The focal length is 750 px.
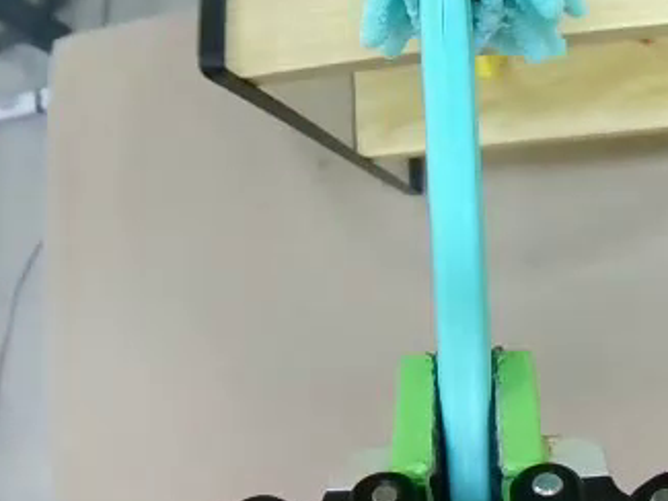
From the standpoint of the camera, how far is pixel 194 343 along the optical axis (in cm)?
68.3

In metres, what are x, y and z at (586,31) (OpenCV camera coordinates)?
(0.092, -0.080, 0.255)

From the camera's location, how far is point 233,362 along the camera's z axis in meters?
0.668

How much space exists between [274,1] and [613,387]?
416 millimetres

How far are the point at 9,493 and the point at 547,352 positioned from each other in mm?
1731

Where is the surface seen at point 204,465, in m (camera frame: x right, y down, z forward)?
(-0.123, 0.200, 0.673)

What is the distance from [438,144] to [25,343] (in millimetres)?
1910

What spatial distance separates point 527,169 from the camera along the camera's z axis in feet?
1.942

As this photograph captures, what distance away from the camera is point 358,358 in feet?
2.066

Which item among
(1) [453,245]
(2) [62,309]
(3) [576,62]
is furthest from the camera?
(2) [62,309]

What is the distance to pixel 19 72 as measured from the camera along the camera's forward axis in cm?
193.6

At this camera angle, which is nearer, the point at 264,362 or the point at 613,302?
the point at 613,302

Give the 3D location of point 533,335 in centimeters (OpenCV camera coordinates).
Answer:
(15.8, 7.0, 58.2)

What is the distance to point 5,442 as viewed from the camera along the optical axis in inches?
72.27

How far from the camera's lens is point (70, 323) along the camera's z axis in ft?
2.406

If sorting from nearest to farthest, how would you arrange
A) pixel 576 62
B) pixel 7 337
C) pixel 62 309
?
pixel 576 62 < pixel 62 309 < pixel 7 337

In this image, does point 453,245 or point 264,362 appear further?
point 264,362

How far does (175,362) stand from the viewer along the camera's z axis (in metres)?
0.688

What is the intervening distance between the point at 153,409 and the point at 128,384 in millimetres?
36

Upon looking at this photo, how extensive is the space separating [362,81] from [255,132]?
0.725 ft

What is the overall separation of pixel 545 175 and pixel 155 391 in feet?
1.343

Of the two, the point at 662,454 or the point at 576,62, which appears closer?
the point at 576,62

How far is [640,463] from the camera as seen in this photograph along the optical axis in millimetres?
546
